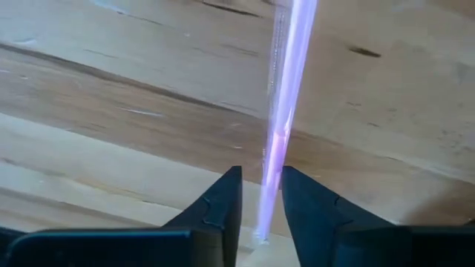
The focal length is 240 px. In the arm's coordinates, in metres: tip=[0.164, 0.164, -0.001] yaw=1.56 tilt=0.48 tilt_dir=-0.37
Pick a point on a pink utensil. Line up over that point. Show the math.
Pink utensil: pixel (278, 126)
Where the gripper would land: (267, 156)
Error right in the picture ≈ 0.003 m
Error up in the picture ≈ 0.020 m
Picture right, in the arm's axes = (cos(yaw), sin(yaw)) = (cos(1.56), sin(1.56)) = (0.011, 1.000)
Picture up, in the arm's axes = (-sin(yaw), cos(yaw)) = (-1.000, 0.011)
Move = error right * picture right + error up * picture up = 0.003 * (0.011, 1.000) + 0.020 * (-1.000, 0.011) = (-0.020, 0.003) m
New position = tip + move = (0.164, 0.164) + (-0.020, 0.003) = (0.144, 0.167) m
Length of the move = sqrt((-0.020)^2 + 0.003^2) = 0.02022 m
Lined up before moving (within 0.02 m)? 0.02022 >= 0.02, so no
